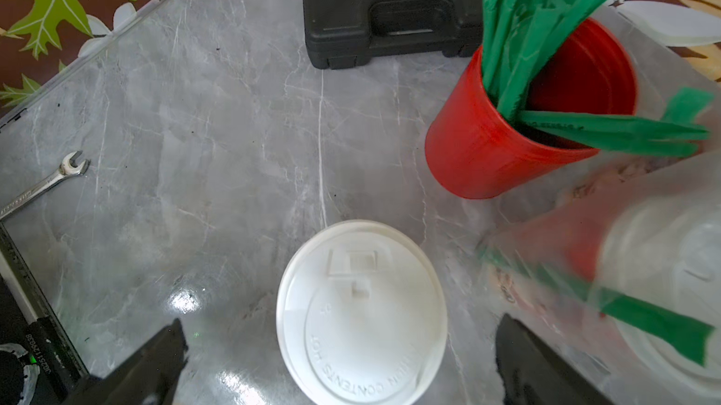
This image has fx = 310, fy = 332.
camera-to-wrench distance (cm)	36
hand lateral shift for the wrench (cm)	left 31
